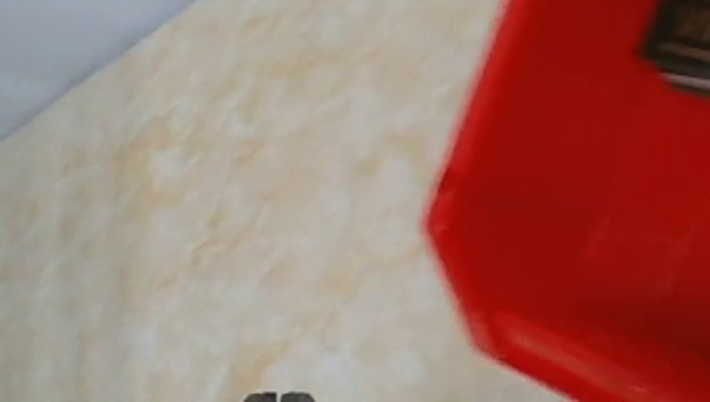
which of the surface at (x=514, y=206) and the surface at (x=323, y=375) does the camera see from farther away The surface at (x=323, y=375).
What's the z-distance of the surface at (x=382, y=210) from the camera? 0.428 m.
Can you tell me whether the surface at (x=453, y=248) or the surface at (x=21, y=352) is closer to the camera? The surface at (x=453, y=248).
More than 0.22 m between the camera and the surface at (x=319, y=394)? Yes.
distance camera the surface at (x=696, y=57) 0.301 m.
